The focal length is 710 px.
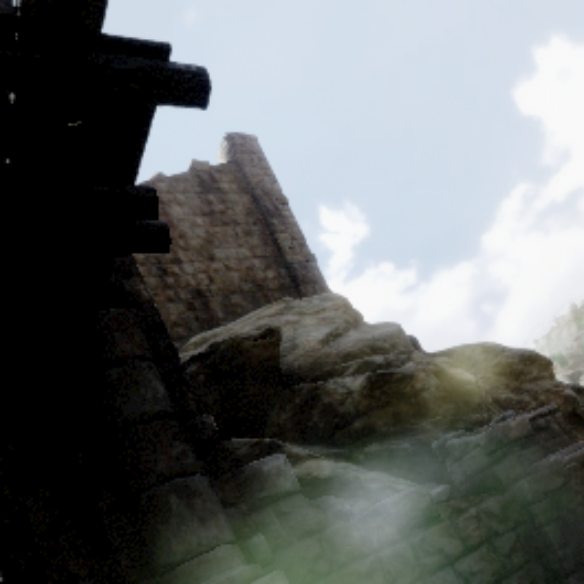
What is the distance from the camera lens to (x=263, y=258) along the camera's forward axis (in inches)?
1091

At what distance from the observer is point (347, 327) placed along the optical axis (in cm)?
1912

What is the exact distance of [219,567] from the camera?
621cm

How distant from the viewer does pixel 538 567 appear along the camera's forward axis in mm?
8007

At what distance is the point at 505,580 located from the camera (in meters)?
7.75

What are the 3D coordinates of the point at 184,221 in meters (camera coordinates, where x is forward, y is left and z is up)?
(27.02, 3.56, 2.26)

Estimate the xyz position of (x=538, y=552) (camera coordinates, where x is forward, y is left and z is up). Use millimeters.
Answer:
(8129, -3089, -3255)

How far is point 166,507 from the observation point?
640cm

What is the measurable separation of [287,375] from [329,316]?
263cm

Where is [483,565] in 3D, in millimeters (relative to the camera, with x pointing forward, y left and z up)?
(7763, -2256, -3238)

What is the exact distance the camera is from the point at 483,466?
886 cm

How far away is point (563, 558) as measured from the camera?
25.9 ft

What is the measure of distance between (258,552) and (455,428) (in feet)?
25.1

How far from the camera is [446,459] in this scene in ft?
31.2
